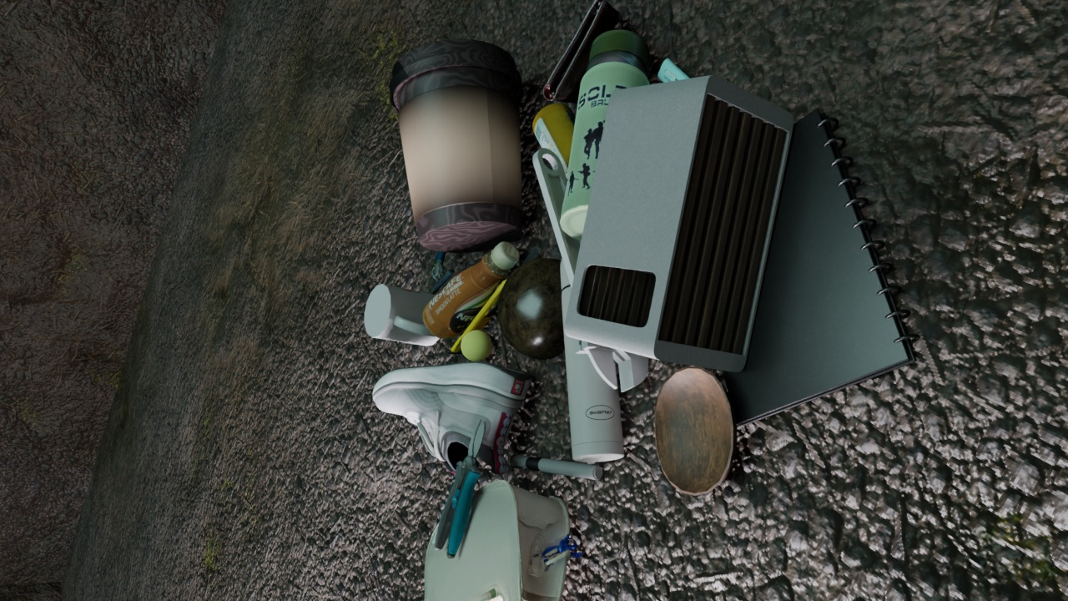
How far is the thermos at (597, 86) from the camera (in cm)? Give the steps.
Opposite edges: (629, 30), (566, 234)
True size across the view ≈ 22.2 cm
Size in the image = √((629 − 566)² + (234 − 30)²) = 214 px
Focal length ≈ 770 px
Distance = focal length × true size / size in the image = 770 × 22.2 / 214 = 79.9 cm
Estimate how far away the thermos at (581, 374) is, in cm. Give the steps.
Opposite edges: (564, 264), (581, 462)
True size across the view ≈ 21.0 cm
Size in the image = √((581 − 564)² + (462 − 264)²) = 199 px
Distance = focal length × true size / size in the image = 770 × 21.0 / 199 = 81.3 cm
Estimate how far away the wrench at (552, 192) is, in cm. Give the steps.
Opposite edges: (532, 159), (633, 388)
True size across the view ≈ 25.7 cm
Size in the image = √((633 − 532)² + (388 − 159)²) = 250 px
Distance = focal length × true size / size in the image = 770 × 25.7 / 250 = 79.2 cm
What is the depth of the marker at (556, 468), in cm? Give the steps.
Opposite edges: (510, 459), (602, 473)
True size across the view ≈ 10.3 cm
Size in the image = √((602 − 510)² + (473 − 459)²) = 93 px
Distance = focal length × true size / size in the image = 770 × 10.3 / 93 = 85.3 cm
